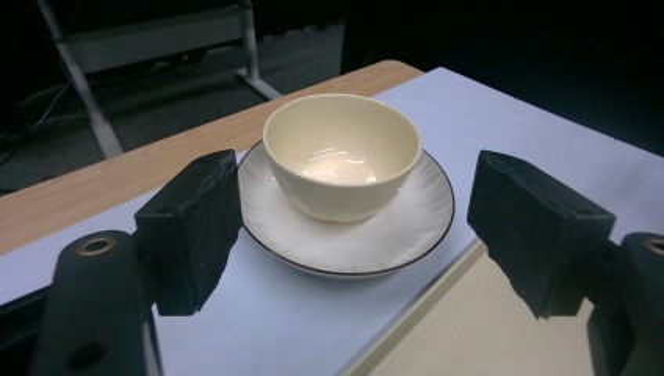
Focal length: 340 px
| the spot at <127, 121> camera distance | 1524mm |
| d(the spot at <617, 326>, the spot at <274, 60>) | 2118mm |
| measured depth of the spot at <627, 198> | 331mm |
| farther object (the spot at <340, 90> | the spot at <274, 60>) | the spot at <274, 60> |
| Distance (the spot at <234, 282>, the spot at <340, 90>) | 343mm |
| the spot at <617, 326>/the spot at <234, 282> farther from lens | the spot at <234, 282> |
| distance camera to the spot at <324, 71> | 1922mm |
